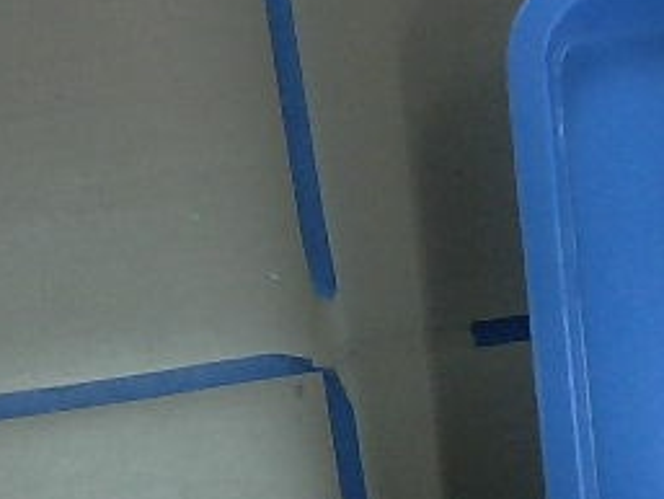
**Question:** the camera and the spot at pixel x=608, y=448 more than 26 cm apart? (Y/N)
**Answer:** Y

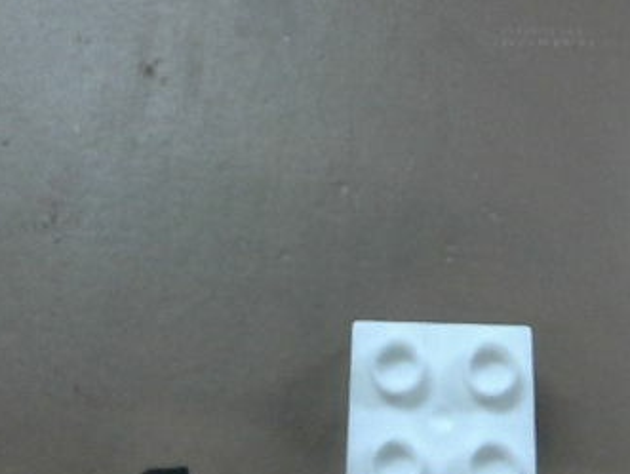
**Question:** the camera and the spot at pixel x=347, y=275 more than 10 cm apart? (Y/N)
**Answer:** Y

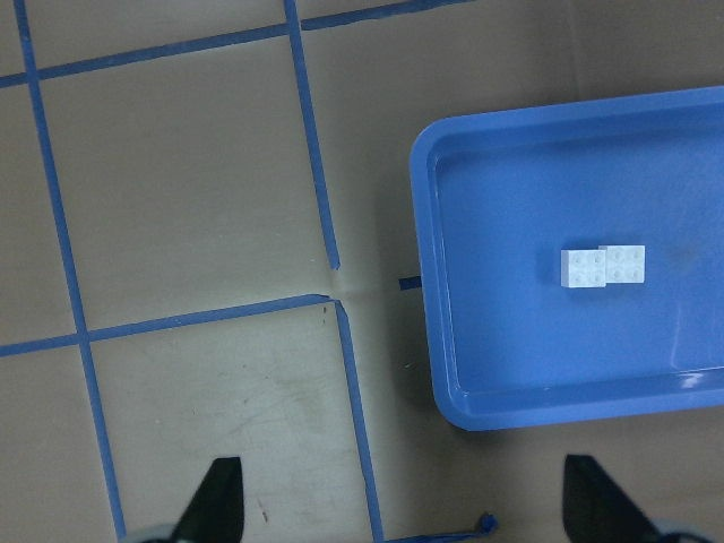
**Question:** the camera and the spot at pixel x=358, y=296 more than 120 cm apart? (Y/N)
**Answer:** N

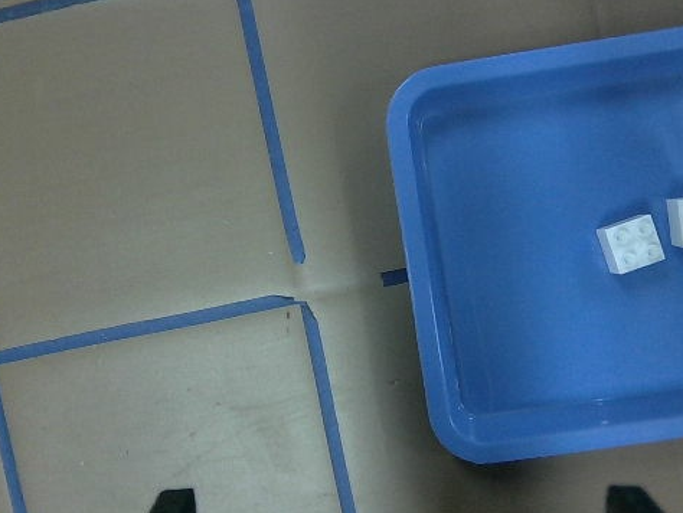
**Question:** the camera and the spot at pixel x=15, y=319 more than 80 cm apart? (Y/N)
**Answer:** N

